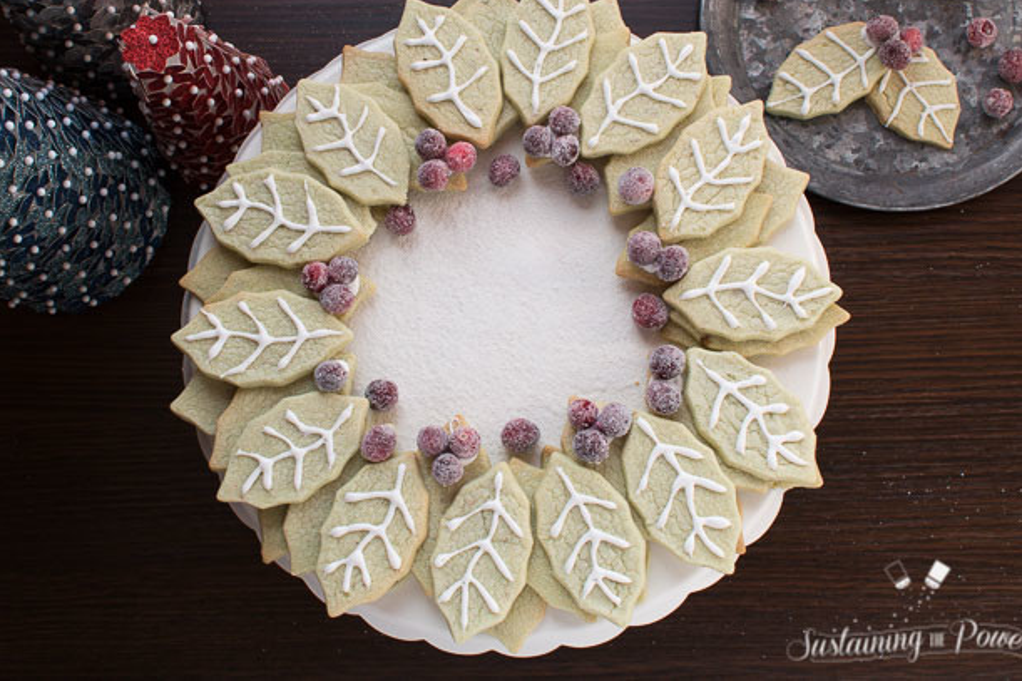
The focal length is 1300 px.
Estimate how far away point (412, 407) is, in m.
0.598
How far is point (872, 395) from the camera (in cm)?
72.6
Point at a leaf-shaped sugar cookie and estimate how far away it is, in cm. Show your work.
Location: (261, 338)
Endpoints: (174, 343), (352, 333)
Size in pixels = √((352 − 174)² + (343 − 333)²) = 178 px
Real size ≈ 8.0 cm
Distance = focal length × real size ÷ size in pixels = 1300 × 8.0 ÷ 178 = 58.4 cm
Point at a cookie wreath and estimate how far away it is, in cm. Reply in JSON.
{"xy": [434, 465], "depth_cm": 57.4}
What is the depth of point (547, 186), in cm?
61.5
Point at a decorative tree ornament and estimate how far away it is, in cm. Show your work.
Location: (196, 92)
Endpoints: (144, 14), (235, 156)
Size in pixels = √((235 − 144)² + (156 − 14)²) = 169 px
Real size ≈ 7.9 cm
Distance = focal length × real size ÷ size in pixels = 1300 × 7.9 ÷ 169 = 60.8 cm
